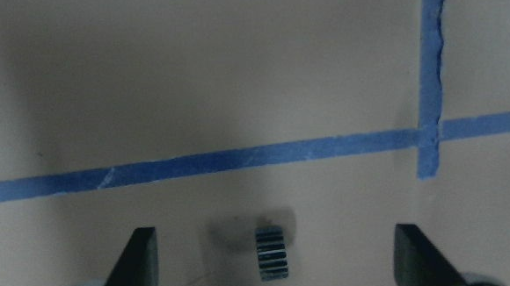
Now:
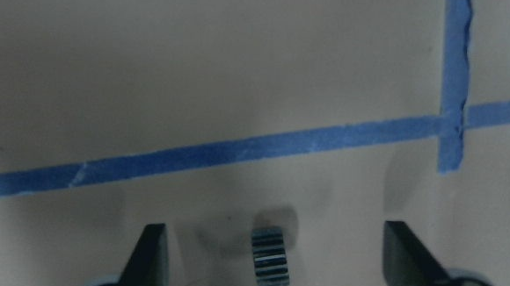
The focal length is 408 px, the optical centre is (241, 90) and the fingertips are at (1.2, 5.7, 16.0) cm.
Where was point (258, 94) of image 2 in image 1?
[262, 109]
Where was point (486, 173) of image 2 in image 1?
[459, 179]
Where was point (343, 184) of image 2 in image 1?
[335, 188]
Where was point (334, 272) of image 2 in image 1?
[328, 267]
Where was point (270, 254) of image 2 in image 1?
[271, 249]
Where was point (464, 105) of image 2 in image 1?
[439, 120]
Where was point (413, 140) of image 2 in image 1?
[396, 150]
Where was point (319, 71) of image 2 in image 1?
[314, 90]
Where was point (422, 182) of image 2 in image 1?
[404, 187]
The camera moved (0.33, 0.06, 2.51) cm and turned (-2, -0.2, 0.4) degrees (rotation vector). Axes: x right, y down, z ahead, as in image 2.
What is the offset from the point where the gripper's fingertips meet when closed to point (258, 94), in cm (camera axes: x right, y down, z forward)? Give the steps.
Same point in image 1: (262, 109)
Lens distortion: small
Corrected for the turn = (262, 109) rotated by (2, 0.2, -0.4) degrees = (263, 95)
Parallax in x = 263 - 258 = 5 px, too small to triangulate
Estimated depth ≈ 14.4 cm
Right of the camera = (x - centre x) * depth / focal length = (258 - 241) * 14.4 / 408 = 0.6 cm
Down from the camera = (y - centre y) * depth / focal length = (94 - 90) * 14.4 / 408 = 0.1 cm
Offset = (right, down, depth) - fingertips = (0.6, 0.1, 14.4) - (1.2, 5.7, 16.0) = (-0.6, -5.6, -1.6) cm
Between the fingers? no
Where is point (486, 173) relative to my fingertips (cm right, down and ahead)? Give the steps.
Same point in image 1: (459, 179)
Lens distortion: small
Corrected for the turn = (459, 179) rotated by (2, 0.2, -0.4) degrees = (460, 163)
Parallax in x = 460 - 486 = -26 px
Pixels from centre = 460 - 241 = 219 px
Depth = (focal length * move right - pixels from centre * move ahead) / parallax = (408 * 0.33 - 219 * 2.51) / (-26) = (134.64 - 549.69) / (-26) = -415.05 / (-26) = 16.0 cm
Right of the camera = (x - centre x) * depth / focal length = (486 - 241) * 16.0 / 408 = 9.6 cm
Down from the camera = (y - centre y) * depth / focal length = (173 - 90) * 16.0 / 408 = 3.3 cm
Offset = (right, down, depth) - fingertips = (9.6, 3.3, 16.0) - (1.2, 5.7, 16.0) = (8.4, -2.4, 0.0) cm
Between the fingers? no
